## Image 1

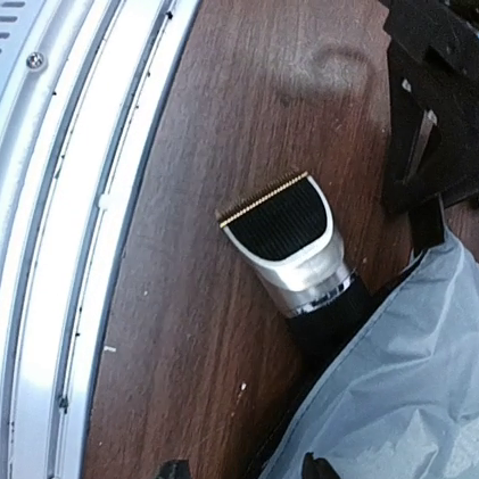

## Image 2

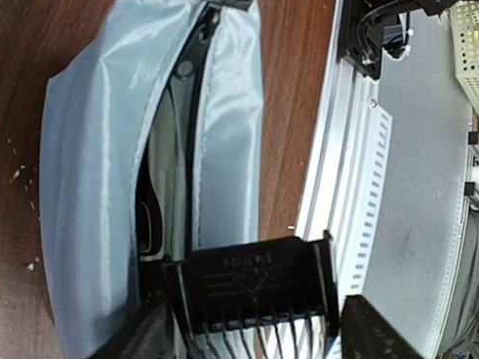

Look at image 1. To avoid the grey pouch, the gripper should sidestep left.
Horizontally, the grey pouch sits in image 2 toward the left.
